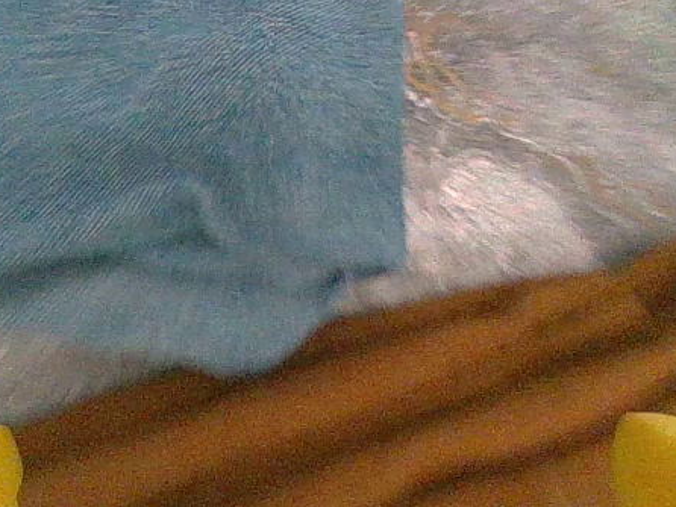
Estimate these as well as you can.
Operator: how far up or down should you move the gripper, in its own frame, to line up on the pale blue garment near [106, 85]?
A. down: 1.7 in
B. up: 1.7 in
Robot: B
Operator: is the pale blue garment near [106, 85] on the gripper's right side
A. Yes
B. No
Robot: B
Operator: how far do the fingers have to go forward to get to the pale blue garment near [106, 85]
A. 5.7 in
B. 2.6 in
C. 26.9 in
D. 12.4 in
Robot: B
